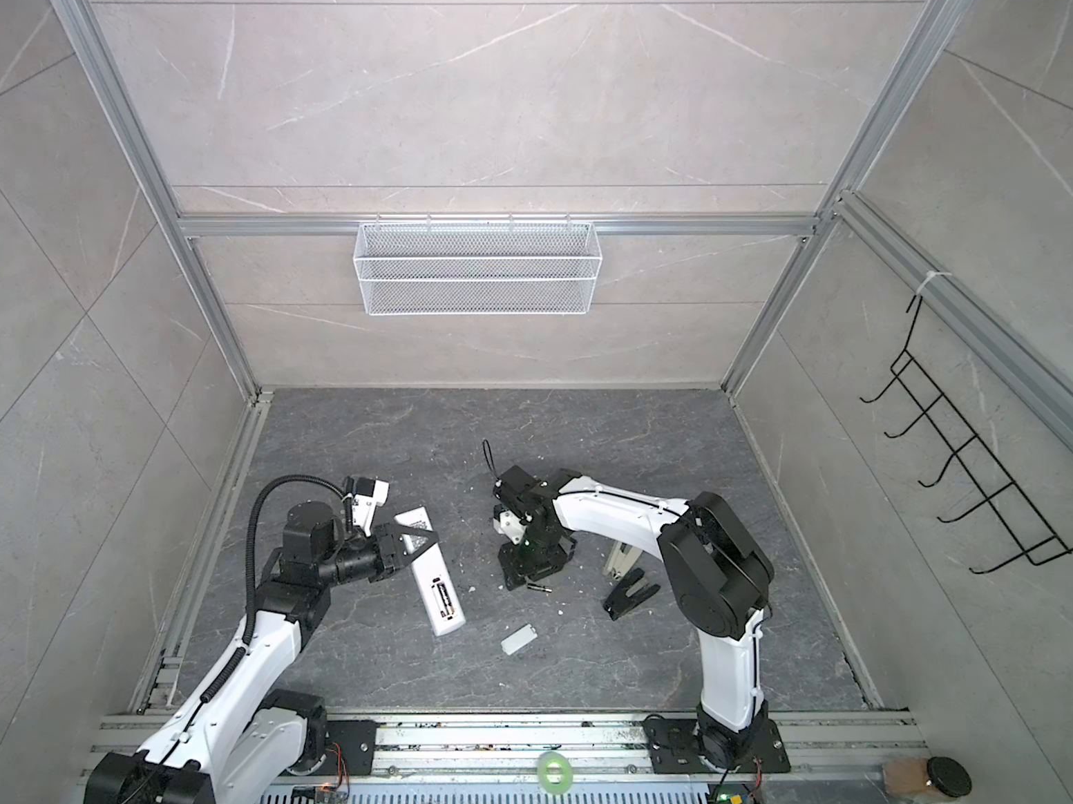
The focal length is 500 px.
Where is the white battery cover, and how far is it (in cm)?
(516, 640), 84.9 cm
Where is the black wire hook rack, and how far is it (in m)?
(1001, 497), 0.642 m
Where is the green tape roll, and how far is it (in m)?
(554, 757), 0.745 m
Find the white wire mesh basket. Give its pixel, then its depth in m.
(392, 277), 0.952 m
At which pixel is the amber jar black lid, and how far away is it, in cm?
(921, 780), 66.7 cm
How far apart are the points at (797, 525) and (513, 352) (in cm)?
70.8
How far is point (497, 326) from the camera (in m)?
1.136
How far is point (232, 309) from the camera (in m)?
1.100
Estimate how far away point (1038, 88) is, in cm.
60.4
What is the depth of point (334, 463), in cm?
109.2
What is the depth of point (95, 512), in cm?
76.1
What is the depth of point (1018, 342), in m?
0.614
